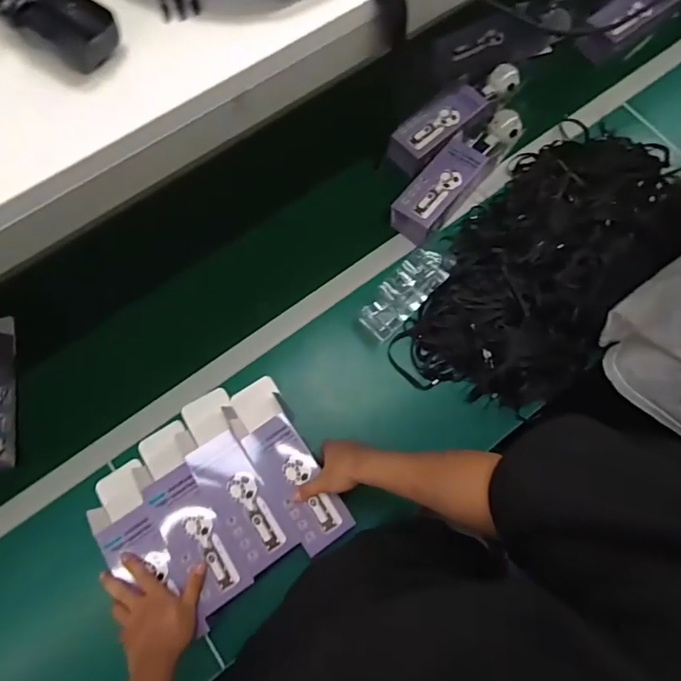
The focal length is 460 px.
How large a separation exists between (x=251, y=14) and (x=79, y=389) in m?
0.632

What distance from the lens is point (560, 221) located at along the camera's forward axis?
2.381 feet

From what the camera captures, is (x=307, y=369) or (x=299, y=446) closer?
(x=299, y=446)

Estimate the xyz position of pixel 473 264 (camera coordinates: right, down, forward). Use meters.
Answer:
(0.230, -0.135, 0.796)

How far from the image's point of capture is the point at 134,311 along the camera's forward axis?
790 mm

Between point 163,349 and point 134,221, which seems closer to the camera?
point 134,221

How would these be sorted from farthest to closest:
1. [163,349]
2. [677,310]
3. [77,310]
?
1. [163,349]
2. [77,310]
3. [677,310]

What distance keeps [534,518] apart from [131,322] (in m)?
0.694

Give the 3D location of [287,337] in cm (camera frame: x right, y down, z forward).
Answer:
(-9.5, -0.6, 80.0)

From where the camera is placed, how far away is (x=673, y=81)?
93.3 cm

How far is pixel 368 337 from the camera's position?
0.787 metres

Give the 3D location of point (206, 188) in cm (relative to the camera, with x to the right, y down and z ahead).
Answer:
(-24.8, -28.2, 81.4)

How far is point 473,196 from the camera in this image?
0.864 meters

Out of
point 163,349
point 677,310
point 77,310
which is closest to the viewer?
point 677,310

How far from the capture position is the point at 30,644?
2.172 ft

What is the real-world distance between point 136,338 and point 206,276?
175mm

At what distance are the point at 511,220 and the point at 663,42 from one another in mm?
642

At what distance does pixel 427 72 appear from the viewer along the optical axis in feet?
2.830

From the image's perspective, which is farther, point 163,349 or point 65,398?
point 163,349

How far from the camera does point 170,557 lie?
0.641 metres

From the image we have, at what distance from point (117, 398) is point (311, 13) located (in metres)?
0.657

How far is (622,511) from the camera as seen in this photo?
0.960 feet

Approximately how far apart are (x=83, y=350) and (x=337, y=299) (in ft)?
1.442
